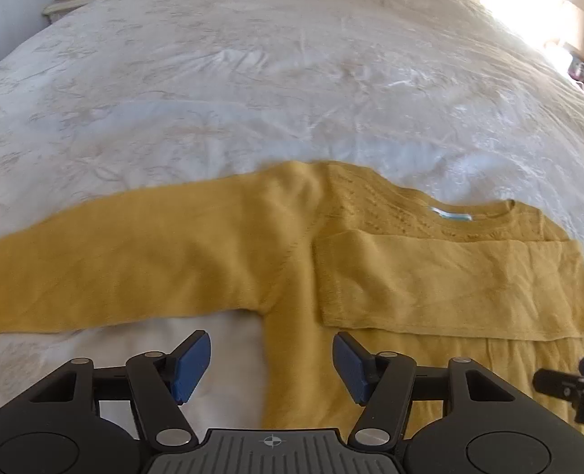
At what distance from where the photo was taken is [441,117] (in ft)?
1.481

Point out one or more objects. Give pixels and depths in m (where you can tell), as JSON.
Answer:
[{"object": "bare bedspread", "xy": [276, 73], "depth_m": 0.463}, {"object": "nightstand", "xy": [63, 6]}]

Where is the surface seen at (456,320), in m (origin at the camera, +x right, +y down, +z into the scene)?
(0.145, 0.070, 0.260)

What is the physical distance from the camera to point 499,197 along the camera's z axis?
363 mm

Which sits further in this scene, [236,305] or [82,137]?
[82,137]

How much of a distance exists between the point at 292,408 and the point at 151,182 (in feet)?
0.786

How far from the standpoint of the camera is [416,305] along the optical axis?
0.265 metres

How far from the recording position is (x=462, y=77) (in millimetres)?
594

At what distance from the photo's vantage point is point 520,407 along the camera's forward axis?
0.060 m

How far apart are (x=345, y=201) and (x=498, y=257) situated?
0.174 meters

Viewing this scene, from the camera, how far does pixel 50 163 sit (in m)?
0.307

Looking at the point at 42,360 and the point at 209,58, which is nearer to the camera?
the point at 42,360

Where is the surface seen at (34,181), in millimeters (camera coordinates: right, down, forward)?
(-285, -69, 291)

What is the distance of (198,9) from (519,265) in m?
0.797

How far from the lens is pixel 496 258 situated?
0.998 feet

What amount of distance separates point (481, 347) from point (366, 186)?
195 mm

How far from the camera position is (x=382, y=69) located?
524 mm

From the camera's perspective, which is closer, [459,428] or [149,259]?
[459,428]
